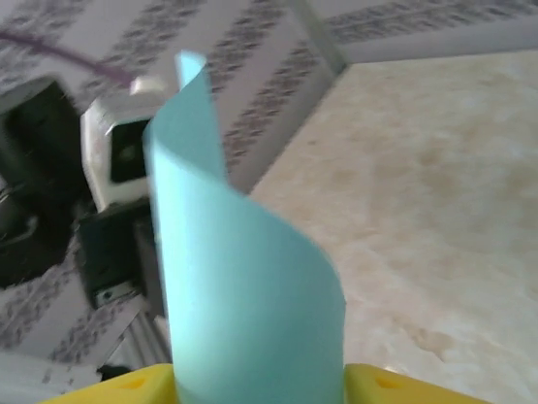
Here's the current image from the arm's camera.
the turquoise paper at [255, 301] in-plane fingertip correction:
Left by 0.1 cm, up by 3.1 cm.
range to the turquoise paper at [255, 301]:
7.1 cm.
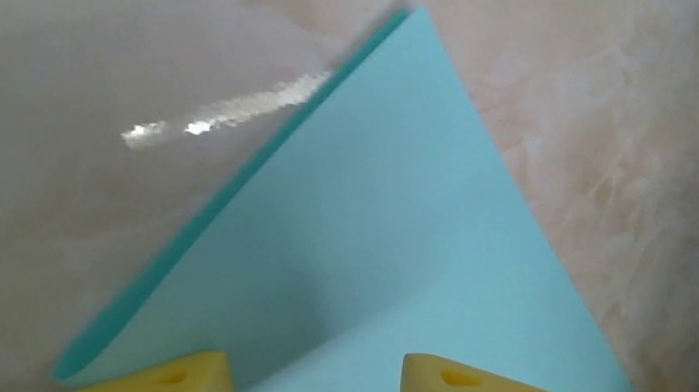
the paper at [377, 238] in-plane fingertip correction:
Right by 1.3 cm, up by 1.5 cm.
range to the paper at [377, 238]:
10.9 cm.
